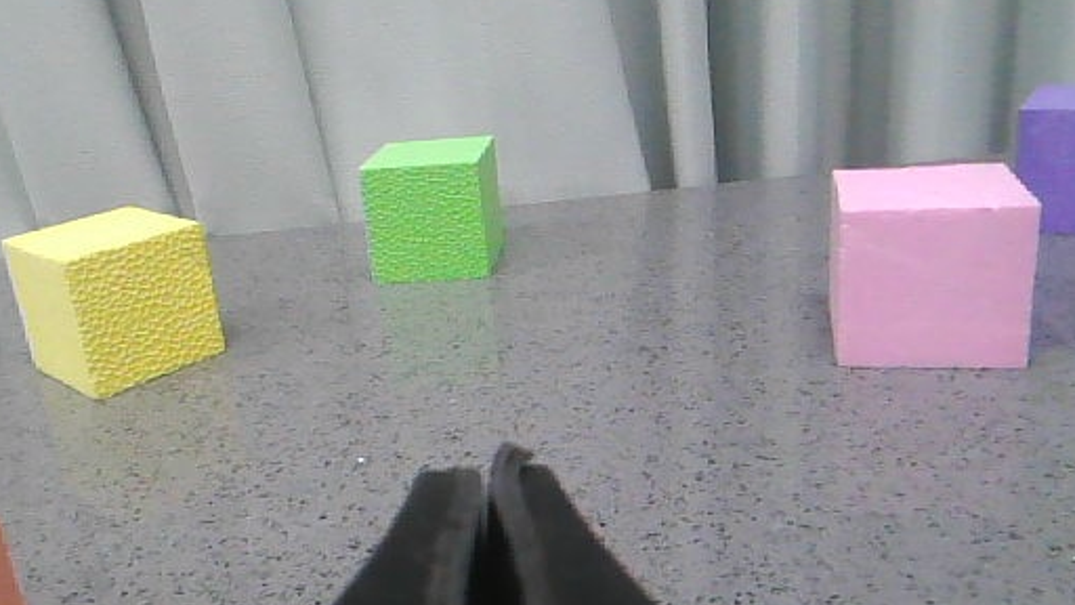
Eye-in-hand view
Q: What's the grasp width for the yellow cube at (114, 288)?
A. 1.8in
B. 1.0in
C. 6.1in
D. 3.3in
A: D
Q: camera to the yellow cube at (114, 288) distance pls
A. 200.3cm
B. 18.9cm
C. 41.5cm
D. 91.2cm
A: C
